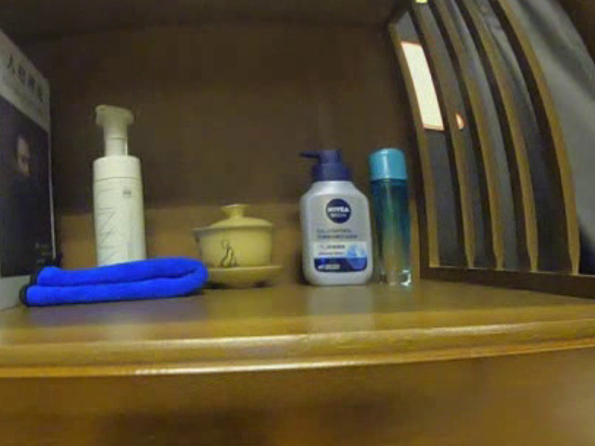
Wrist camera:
[INFO] farther object (pixel (x=189, y=44) | pixel (x=259, y=370)): Pixel (x=189, y=44).
[INFO] pixel (x=136, y=41) depth value: 541 mm.
[INFO] distance pixel (x=189, y=44) to pixel (x=136, y=41): 64 mm.
[INFO] est. distance pixel (x=145, y=423) to pixel (x=259, y=370): 43 mm.
[INFO] which nearer pixel (x=566, y=361) vs pixel (x=145, y=297): Pixel (x=566, y=361).
